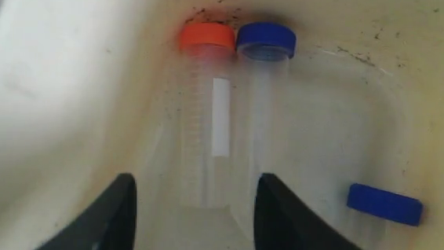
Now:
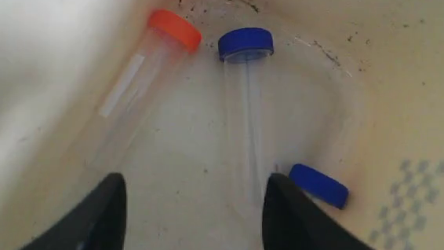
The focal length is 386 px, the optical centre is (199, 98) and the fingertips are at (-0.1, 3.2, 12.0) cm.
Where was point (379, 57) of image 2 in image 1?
[416, 49]
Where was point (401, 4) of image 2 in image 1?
out of view
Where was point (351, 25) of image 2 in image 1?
[373, 23]
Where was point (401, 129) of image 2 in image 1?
out of view
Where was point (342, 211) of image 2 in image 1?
[418, 227]
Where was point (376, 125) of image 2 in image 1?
[435, 123]
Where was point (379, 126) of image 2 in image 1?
[438, 124]
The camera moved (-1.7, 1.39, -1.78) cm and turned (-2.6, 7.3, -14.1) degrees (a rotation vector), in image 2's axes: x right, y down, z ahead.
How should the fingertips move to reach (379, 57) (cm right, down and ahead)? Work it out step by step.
Match in image 1: (416, 49)
Lens distortion: small
With the camera's turn undone = (416, 49) rotated by (2.6, -7.3, 14.1) degrees = (363, 80)
Disparity in y = 80 - 57 = 23 px
Pixels from centre = 80 - 98 = -18 px
Depth = (focal length * move down - pixels from centre * move ahead) / disparity = (386 * 1.39 - (-18) * (-1.78)) / 23 = (536.54 - 32.04) / 23 = 504.5 / 23 = 21.9 cm
Right of the camera ~ 10.1 cm
Down from the camera ~ -2.3 cm
From the fingertips = (right, down, depth) - fingertips = (10.1, -2.3, 21.9) - (-0.1, 3.2, 12.0) = (10.2, -5.5, 9.9) cm
Is that point where the fingertips would close? no
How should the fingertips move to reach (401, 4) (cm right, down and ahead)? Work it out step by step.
Match in image 1: out of view, so can't triangulate
Depth by eye ~ 18.6 cm
Right of the camera = (x - centre x) * depth / focal length = (401 - 199) * 18.6 / 386 = 9.7 cm
Down from the camera = (y - centre y) * depth / focal length = (4 - 98) * 18.6 / 386 = -4.5 cm
From the fingertips = (right, down, depth) - fingertips = (9.7, -4.5, 18.6) - (-0.1, 3.2, 12.0) = (9.8, -7.7, 6.6) cm
Is that point where the fingertips would close? no
